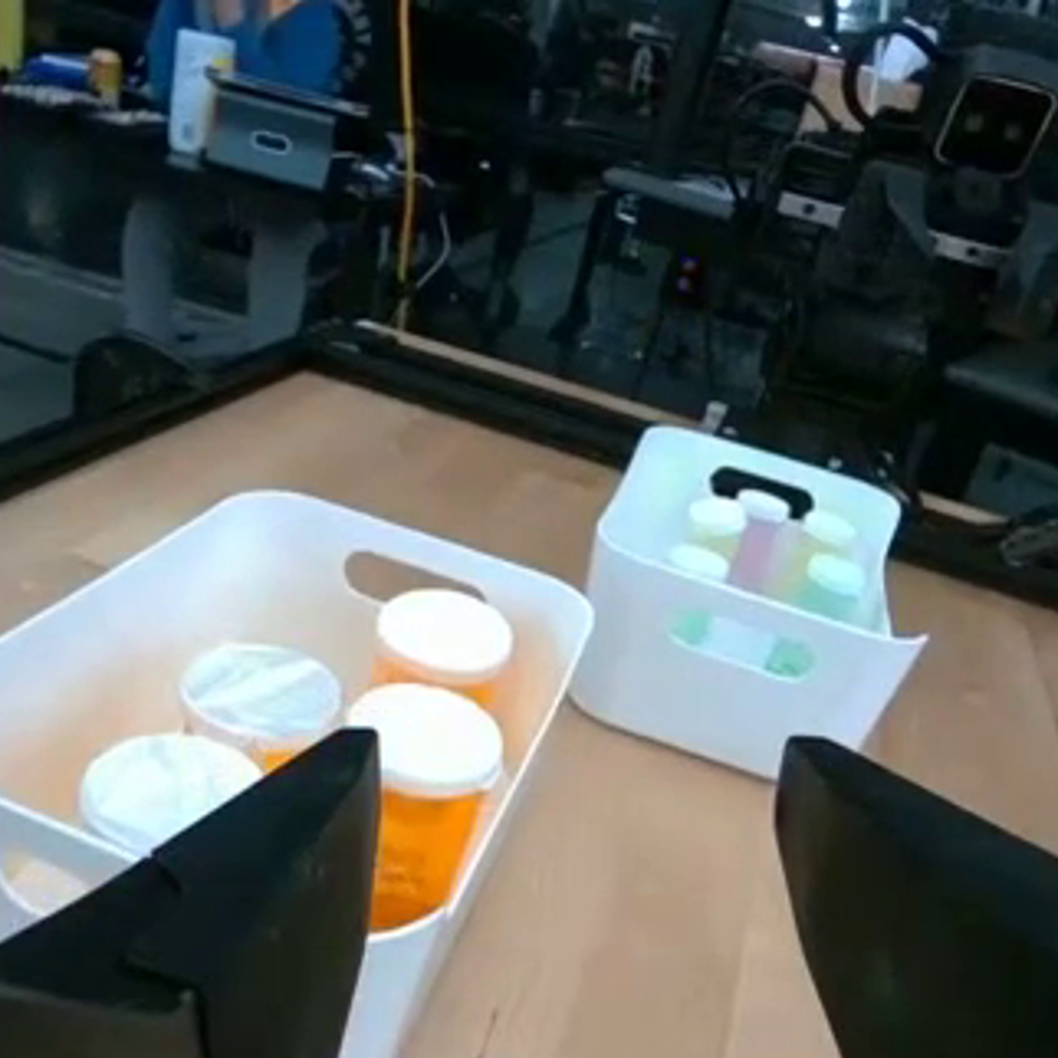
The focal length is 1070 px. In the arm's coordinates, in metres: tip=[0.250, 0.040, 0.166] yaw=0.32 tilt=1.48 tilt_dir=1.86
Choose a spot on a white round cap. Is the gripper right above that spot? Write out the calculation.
White round cap: pixel (445, 629)
Where the gripper would land: below the picture
Gap right in the picture ≈ 0.001 m
Gap up in the picture ≈ 0.231 m
Picture right, in the arm's axes = (cos(yaw), sin(yaw)) = (cos(0.32), sin(0.32)) = (0.949, 0.315)
Picture up, in the arm's axes = (-sin(yaw), cos(yaw)) = (-0.315, 0.949)
Move = gap right * picture right + gap up * picture up = 0.001 * (0.949, 0.315) + 0.231 * (-0.315, 0.949) = (-0.072, 0.220) m
Target = tip + move = (0.250, 0.040) + (-0.072, 0.220) = (0.178, 0.260) m
Length of the move = sqrt((-0.072)^2 + 0.220^2) = 0.231 m
Lined up (within 0.02 m)? 0.231 >= 0.02, so no
